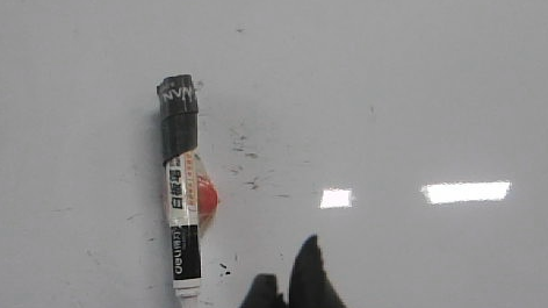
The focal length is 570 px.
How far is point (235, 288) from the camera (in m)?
0.32
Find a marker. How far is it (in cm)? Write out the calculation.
Position in the image: (178, 95)
Endpoints: (165, 208), (197, 206)
Apparent size = √((197 - 165)² + (208 - 206)²) = 32 px
Real size ≈ 1.7 cm
Depth = focal length · real size / apparent size = 570 · 1.7 / 32 = 30.3 cm
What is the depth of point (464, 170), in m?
0.33
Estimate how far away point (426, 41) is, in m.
0.34
